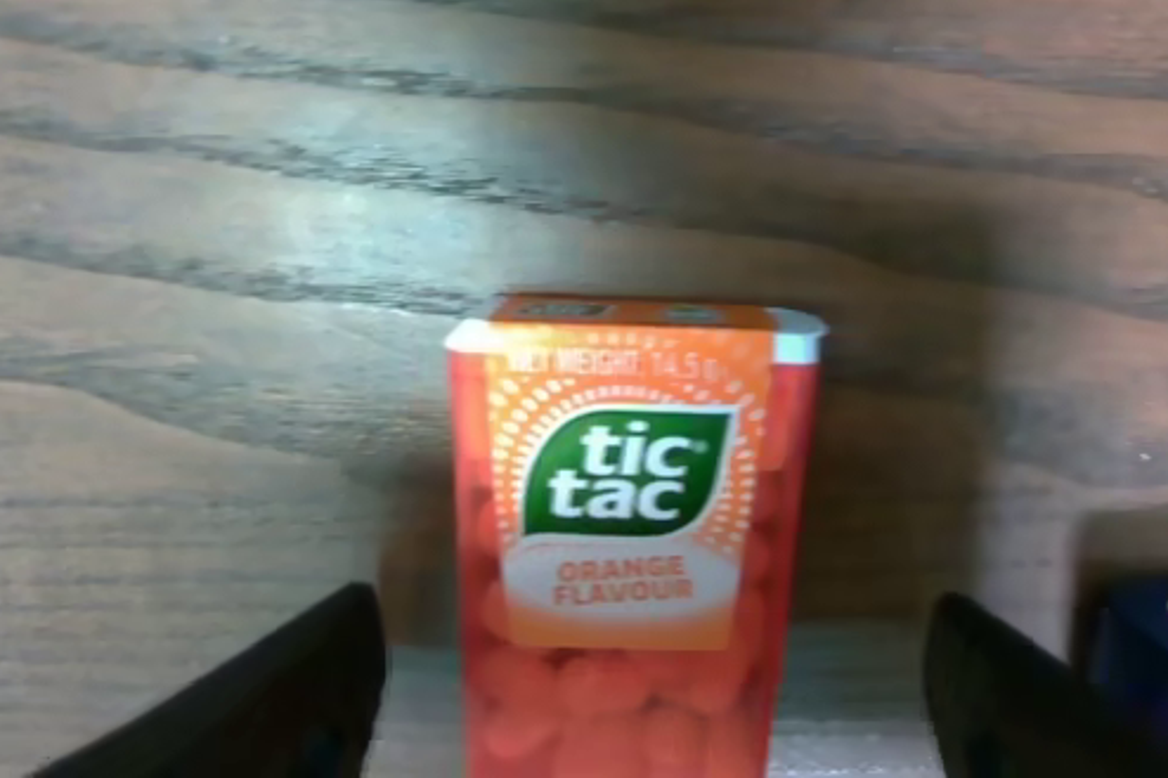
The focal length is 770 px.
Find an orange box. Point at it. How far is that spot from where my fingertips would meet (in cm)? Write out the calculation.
Where the fingertips would meet: pixel (642, 637), depth ≈ 9.7 cm
Orange box: pixel (632, 400), depth ≈ 8.0 cm
Ahead = object depth − fingertip depth = 8.0 − 9.7 = -1.7 cm
Right of the fingertips ≈ -0.1 cm
Down from the fingertips ≈ -3.1 cm
Distance = √(ahead² + right² + down²) = √((-1.7)² + (-0.1)² + (-3.1)²) = 3.5 cm
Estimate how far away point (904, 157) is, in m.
0.094
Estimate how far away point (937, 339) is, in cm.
10.0
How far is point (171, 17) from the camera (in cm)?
8.6
